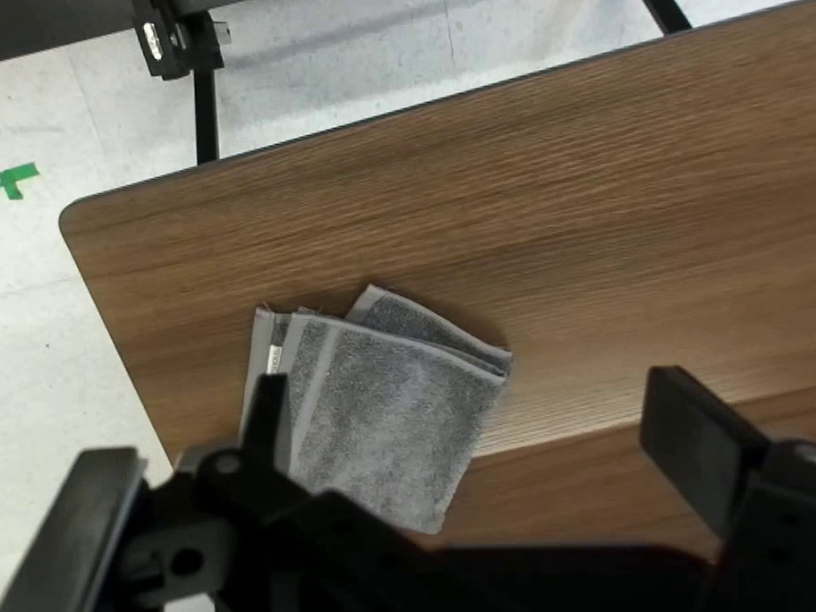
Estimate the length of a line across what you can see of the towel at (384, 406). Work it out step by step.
Physical size ≈ 19.3 cm
Endpoints: (252, 346), (475, 448)
Apparent size = sqrt((475 - 252)^2 + (448 - 346)^2) = 245 px
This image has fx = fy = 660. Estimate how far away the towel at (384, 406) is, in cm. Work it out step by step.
Depth = focal length * physical size / apparent size = 660 * 19.3 / 245 = 52.0 cm
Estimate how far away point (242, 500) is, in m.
0.104
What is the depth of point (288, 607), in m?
0.097
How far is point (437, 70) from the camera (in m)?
1.065
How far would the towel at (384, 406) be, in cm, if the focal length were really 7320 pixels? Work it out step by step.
Depth = focal length * physical size / apparent size = 7320 * 19.3 / 245 = 576.6 cm
